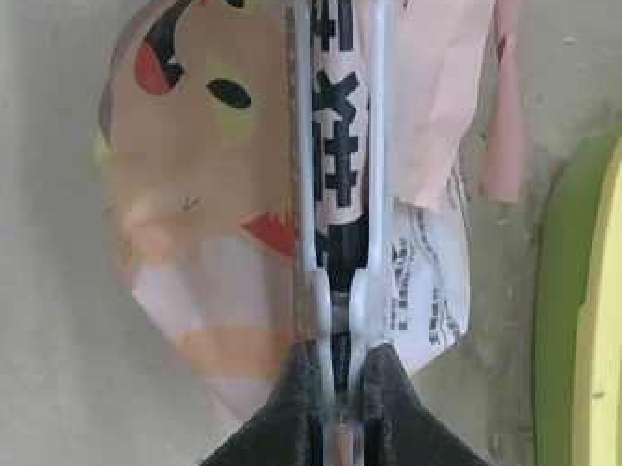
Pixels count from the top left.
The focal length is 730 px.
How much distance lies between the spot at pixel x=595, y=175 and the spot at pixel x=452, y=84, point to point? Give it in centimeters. 13.6
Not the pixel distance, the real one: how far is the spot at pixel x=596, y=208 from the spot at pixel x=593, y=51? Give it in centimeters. 11.3
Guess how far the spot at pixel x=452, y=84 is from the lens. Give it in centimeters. 17.8
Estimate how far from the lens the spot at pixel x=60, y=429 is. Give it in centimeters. 28.5
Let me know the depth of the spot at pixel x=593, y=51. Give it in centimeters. 34.8
